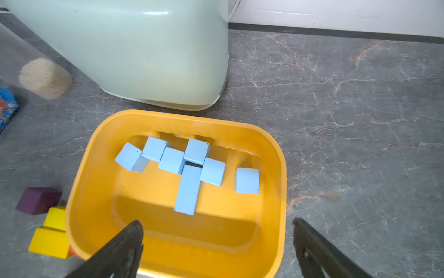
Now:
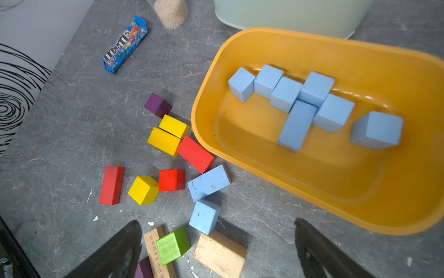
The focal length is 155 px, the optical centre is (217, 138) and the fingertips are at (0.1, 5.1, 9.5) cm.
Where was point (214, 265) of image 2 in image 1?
out of view
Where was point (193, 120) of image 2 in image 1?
[68, 227]
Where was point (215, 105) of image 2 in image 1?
[108, 185]
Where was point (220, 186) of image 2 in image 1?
out of view
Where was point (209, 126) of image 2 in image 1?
[103, 211]
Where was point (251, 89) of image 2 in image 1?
[142, 161]
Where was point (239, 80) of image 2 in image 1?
[126, 156]
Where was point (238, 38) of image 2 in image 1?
[112, 121]
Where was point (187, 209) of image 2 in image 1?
out of view
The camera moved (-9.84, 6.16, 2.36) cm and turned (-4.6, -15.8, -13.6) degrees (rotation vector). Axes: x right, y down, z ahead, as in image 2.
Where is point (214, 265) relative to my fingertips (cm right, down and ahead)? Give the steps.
Match in image 1: out of view, so can't triangulate
Estimated depth ≈ 18.5 cm
Right of the camera ≈ -0.4 cm
Down from the camera ≈ 14.1 cm
From the fingertips = (right, down, depth) - fingertips = (-0.4, 14.1, 18.5) - (0.1, 5.1, 9.5) = (-0.5, 9.0, 9.0) cm
Is that point where the fingertips would close? no
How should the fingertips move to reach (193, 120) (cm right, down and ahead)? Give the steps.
Match in image 1: (68, 227)
Lens distortion: small
Without the rotation = (68, 227) rotated by (4.6, 15.8, 13.6) degrees = (126, 172)
Parallax in x = 126 - 193 = -67 px
Pixels from centre = 126 - 217 = -91 px
Depth = (focal length * move right - pixels from centre * move ahead) / parallax = (155 * (-9.84) - (-91) * 2.36) / (-67) = (-1525.2 - (-214.76)) / (-67) = -1310.44 / (-67) = 19.6 cm
Right of the camera ≈ -3.1 cm
Down from the camera ≈ -2.1 cm
From the fingertips = (right, down, depth) - fingertips = (-3.1, -2.1, 19.6) - (0.1, 5.1, 9.5) = (-3.2, -7.2, 10.1) cm
Is that point where the fingertips would close? no
